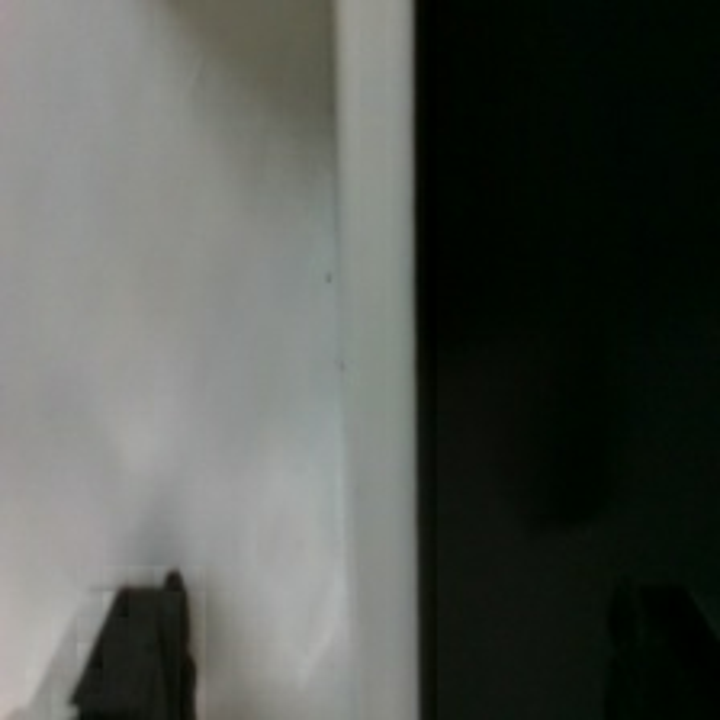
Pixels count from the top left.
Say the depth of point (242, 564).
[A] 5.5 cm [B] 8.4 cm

[B] 8.4 cm

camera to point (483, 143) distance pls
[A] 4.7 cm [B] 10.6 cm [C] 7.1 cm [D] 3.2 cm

[C] 7.1 cm

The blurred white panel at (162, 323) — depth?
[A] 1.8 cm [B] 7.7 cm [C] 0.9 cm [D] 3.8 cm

[B] 7.7 cm

